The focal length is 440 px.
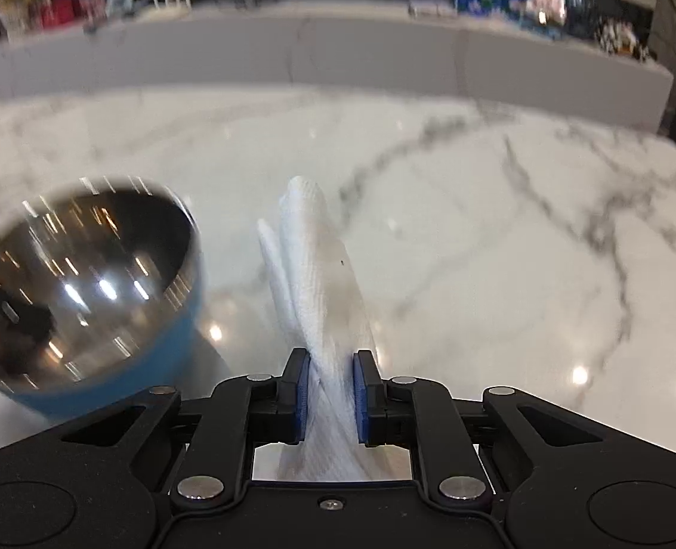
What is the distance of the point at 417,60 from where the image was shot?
1261mm

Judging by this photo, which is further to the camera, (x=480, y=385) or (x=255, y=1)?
(x=255, y=1)

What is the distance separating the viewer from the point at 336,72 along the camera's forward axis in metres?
1.327

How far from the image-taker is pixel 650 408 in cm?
19.9

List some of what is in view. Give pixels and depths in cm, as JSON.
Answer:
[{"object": "folded white paper towel", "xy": [318, 263], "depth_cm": 13.8}]

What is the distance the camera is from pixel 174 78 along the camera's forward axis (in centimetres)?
139.1

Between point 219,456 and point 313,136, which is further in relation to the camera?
point 313,136

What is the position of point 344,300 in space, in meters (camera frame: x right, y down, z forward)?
(0.002, 0.008, 0.141)

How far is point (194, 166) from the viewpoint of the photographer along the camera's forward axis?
36.4cm

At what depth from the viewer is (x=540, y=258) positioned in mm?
286

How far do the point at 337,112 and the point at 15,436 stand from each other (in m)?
0.400

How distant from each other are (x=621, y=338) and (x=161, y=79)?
159.2cm

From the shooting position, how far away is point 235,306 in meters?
0.254

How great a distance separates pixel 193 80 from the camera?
1.394 meters

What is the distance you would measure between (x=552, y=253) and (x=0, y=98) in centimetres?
223.9

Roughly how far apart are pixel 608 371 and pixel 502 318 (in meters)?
0.073

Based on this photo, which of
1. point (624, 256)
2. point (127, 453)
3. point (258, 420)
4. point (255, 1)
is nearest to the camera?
point (127, 453)

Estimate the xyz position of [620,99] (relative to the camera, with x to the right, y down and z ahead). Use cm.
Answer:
(93.8, -56.6, 118.0)
